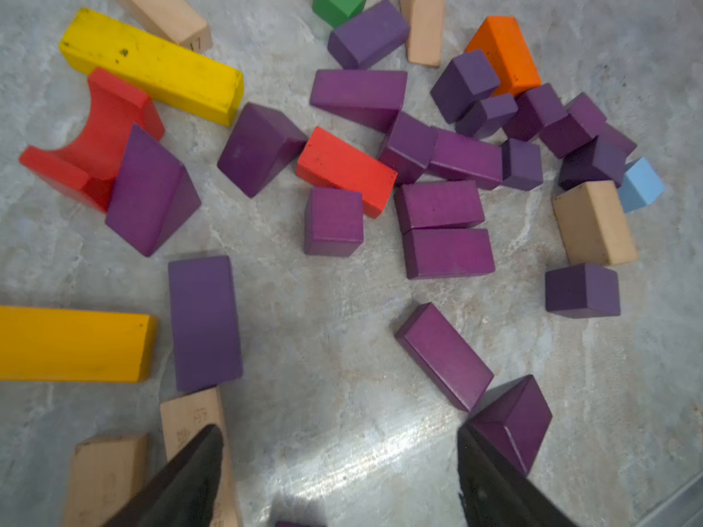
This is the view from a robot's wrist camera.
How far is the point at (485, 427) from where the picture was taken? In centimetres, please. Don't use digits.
eighteen centimetres
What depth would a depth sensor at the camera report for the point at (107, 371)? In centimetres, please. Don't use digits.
thirteen centimetres
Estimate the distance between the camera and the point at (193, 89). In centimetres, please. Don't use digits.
seventeen centimetres
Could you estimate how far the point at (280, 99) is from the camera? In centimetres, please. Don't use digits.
twenty centimetres
